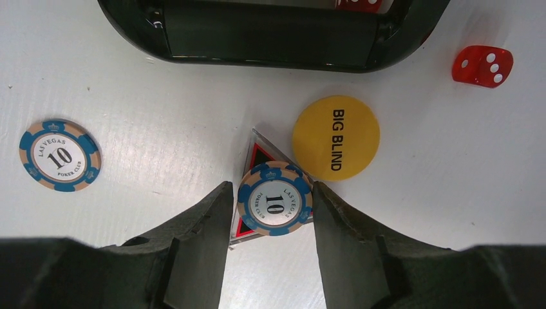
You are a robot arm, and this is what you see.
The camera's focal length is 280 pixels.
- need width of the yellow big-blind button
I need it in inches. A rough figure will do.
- 2 inches
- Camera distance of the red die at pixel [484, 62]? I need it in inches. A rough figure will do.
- 5 inches
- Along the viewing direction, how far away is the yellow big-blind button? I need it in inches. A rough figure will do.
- 6 inches
